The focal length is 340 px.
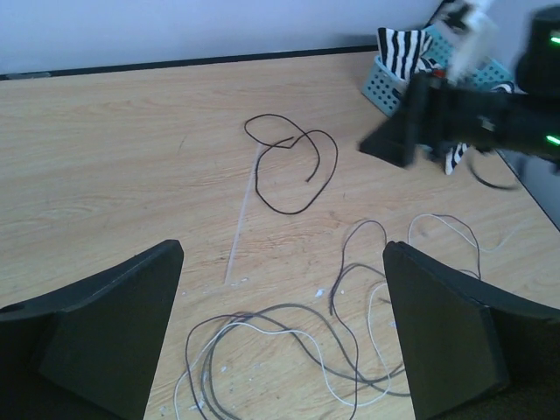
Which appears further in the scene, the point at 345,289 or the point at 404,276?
the point at 345,289

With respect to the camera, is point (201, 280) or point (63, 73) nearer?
point (201, 280)

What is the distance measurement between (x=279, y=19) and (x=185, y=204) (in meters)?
0.421

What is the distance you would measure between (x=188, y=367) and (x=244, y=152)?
1.057ft

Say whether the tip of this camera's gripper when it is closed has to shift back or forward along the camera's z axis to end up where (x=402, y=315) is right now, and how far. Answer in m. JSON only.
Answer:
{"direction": "back", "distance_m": 0.025}

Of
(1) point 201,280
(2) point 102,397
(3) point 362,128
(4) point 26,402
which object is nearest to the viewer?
(4) point 26,402

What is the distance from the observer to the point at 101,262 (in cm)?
41.8

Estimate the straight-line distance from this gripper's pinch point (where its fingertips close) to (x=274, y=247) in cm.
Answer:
34.2

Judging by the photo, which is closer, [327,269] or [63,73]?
[327,269]

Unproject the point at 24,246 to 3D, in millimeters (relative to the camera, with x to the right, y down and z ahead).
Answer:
(-305, 43, 404)

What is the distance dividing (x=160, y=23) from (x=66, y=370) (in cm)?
62.3

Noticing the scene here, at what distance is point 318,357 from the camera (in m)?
0.433

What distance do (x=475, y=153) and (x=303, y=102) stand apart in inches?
14.86

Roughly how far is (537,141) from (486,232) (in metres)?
0.350

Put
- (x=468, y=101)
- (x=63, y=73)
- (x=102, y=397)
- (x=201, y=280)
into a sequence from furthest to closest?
(x=63, y=73), (x=201, y=280), (x=468, y=101), (x=102, y=397)

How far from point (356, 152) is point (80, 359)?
1.935 ft

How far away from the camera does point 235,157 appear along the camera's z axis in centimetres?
54.6

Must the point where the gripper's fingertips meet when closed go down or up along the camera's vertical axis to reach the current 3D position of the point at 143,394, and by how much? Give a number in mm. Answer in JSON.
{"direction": "down", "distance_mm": 42}

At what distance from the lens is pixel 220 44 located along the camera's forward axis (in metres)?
0.652

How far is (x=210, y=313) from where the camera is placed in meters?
0.424

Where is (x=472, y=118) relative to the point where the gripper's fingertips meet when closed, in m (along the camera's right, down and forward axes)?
(0.199, -0.110, 0.190)

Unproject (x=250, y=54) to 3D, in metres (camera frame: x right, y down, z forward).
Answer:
(-0.061, -0.318, 0.697)

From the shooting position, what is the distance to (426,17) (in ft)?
2.701

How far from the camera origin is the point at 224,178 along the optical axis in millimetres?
522

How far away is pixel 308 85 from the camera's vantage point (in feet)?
2.201

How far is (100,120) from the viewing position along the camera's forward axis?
512 millimetres

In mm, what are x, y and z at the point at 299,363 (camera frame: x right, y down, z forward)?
(24, 190, 423)
